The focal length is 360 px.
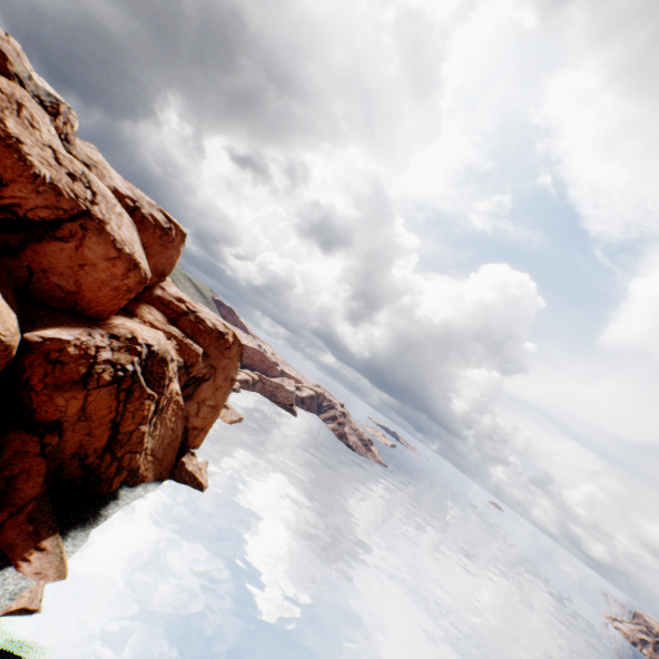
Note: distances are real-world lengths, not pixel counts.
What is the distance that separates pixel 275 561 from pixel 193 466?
16.7 m

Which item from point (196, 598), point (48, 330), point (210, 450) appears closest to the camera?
point (48, 330)

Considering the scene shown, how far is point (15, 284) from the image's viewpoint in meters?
32.8

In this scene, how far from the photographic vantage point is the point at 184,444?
53387 millimetres

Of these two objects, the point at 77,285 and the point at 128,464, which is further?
the point at 128,464

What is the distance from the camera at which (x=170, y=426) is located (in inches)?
1856

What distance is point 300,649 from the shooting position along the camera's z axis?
3472 centimetres

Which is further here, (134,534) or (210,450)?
(210,450)

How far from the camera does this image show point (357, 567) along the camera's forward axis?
187 feet

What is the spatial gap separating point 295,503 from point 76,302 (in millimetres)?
48416

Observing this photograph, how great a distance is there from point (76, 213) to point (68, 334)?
1166 centimetres

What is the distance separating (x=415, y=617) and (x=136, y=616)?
44.4m

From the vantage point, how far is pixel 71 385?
100ft

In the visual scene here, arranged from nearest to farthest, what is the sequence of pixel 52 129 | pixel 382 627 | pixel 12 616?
pixel 12 616, pixel 52 129, pixel 382 627

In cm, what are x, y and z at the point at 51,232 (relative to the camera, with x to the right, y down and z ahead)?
(-2543, -888, 3312)

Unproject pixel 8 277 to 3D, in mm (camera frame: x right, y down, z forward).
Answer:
(-26016, -4161, 29314)

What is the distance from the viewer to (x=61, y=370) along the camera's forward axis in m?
30.1

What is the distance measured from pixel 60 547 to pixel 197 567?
43.8ft

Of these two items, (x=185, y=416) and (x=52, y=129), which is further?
(x=185, y=416)

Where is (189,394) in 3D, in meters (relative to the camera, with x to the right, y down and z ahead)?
(-21.34, 10.00, 54.64)

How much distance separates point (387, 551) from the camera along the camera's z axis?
70616mm

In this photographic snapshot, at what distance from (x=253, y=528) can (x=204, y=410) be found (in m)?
19.1

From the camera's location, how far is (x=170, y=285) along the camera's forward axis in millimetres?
55840
